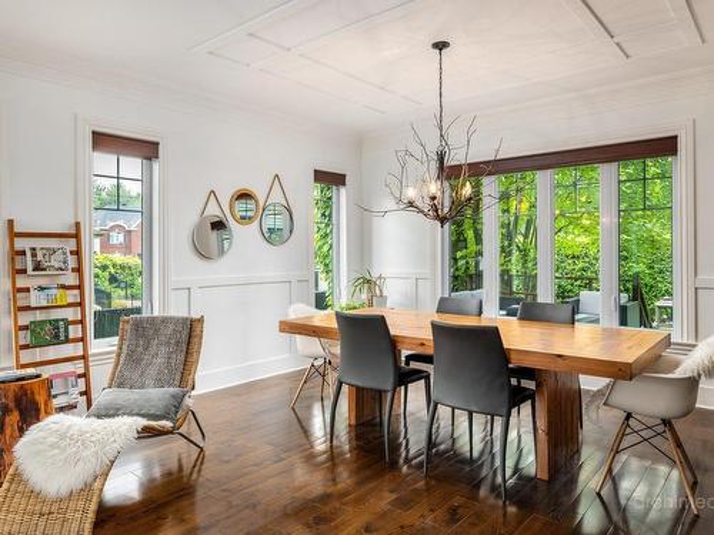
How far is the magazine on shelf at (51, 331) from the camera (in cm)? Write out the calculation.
Endpoints: (28, 334), (69, 330)
Physical size ≈ 29.3 cm
Size in the image = sqrt((69 - 28)^2 + (334 - 330)^2) = 41 px
Focal length ≈ 530 px
Distance from the camera = focal length * physical size / size in the image = 530 * 29.3 / 41 = 378.8 cm
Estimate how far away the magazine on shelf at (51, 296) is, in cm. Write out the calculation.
Endpoints: (29, 296), (67, 294)
Physical size ≈ 27.4 cm
Size in the image = sqrt((67 - 29)^2 + (296 - 294)^2) = 38 px
Distance from the camera = focal length * physical size / size in the image = 530 * 27.4 / 38 = 382.2 cm
